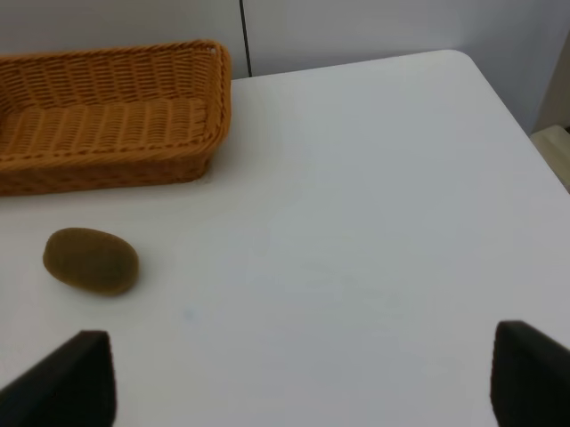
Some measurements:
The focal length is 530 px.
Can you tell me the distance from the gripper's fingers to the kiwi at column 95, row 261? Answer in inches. 13.7 inches.
